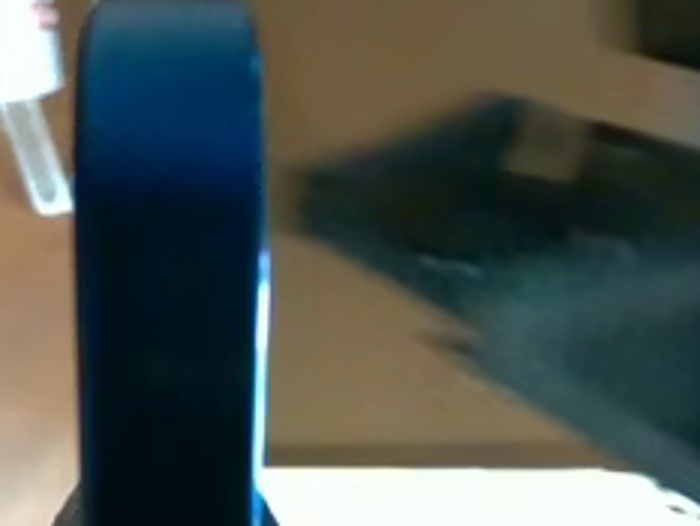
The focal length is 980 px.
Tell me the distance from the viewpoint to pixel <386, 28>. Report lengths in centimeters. 89.0 centimeters
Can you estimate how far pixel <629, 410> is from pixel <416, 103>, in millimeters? 720 millimeters
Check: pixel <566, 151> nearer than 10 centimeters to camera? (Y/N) N
